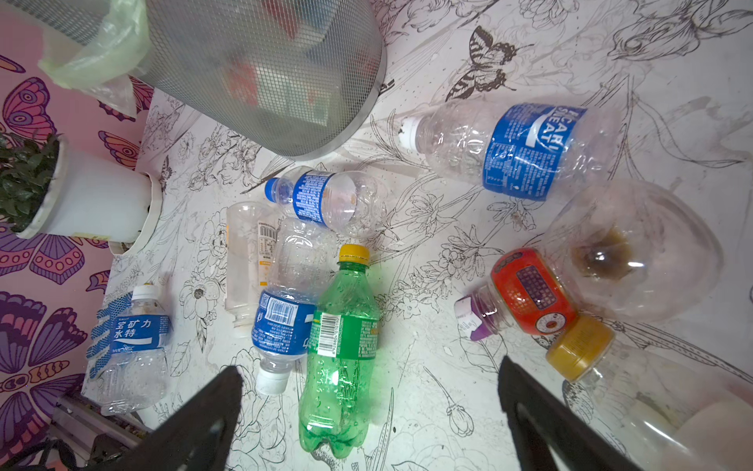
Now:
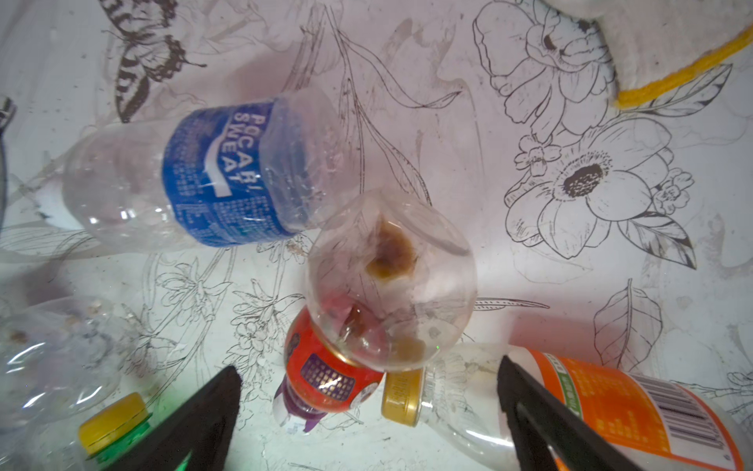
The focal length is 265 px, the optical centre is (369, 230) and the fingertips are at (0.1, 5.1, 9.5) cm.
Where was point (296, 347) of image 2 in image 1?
[515, 259]
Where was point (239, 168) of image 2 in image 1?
[554, 132]
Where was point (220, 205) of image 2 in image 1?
[524, 149]
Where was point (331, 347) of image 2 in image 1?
[549, 273]
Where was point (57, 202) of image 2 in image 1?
[413, 125]
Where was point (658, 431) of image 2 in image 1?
out of view
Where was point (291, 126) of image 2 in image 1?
[600, 122]
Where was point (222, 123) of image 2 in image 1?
[549, 109]
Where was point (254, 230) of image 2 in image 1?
[531, 174]
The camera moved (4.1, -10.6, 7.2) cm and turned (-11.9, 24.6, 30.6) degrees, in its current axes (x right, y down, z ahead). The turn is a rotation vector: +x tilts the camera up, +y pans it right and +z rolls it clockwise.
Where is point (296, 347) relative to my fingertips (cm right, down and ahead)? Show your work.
In image 1: (515, 259)
Lens distortion: small
Without the rotation = (515, 259) rotated by (11.9, -24.6, -30.6) degrees = (376, 163)
Parallax in y = 163 - 347 = -184 px
Pixels from centre = 163 - 230 = -67 px
Depth = (focal length × move down - pixels from centre × move ahead) / parallax = (265 × (-10.6) - (-67) × 7.2) / (-184) = (-2809 - (-482.4)) / (-184) = -2326.6 / (-184) = 12.6 cm
Right of the camera ≈ -3.5 cm
Down from the camera ≈ 5.2 cm
Offset = (right, down, depth) - fingertips = (-3.5, 5.2, 12.6) - (0.1, 5.1, 9.5) = (-3.6, 0.1, 3.1) cm
Would the fingertips close on that exact spot? no
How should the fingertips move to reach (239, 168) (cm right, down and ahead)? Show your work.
In image 1: (554, 132)
Lens distortion: small
Without the rotation = (554, 132) rotated by (11.9, -24.6, -30.6) degrees = (351, 31)
Parallax in y = 31 - 168 = -137 px
Pixels from centre = 31 - 230 = -199 px
Depth = (focal length × move down - pixels from centre × move ahead) / parallax = (265 × (-10.6) - (-199) × 7.2) / (-137) = (-2809 - (-1432.8)) / (-137) = -1376.2 / (-137) = 10.0 cm
Right of the camera ≈ -5.0 cm
Down from the camera ≈ -2.2 cm
Offset = (right, down, depth) - fingertips = (-5.0, -2.2, 10.0) - (0.1, 5.1, 9.5) = (-5.1, -7.3, 0.5) cm
Would the fingertips close on that exact spot? no
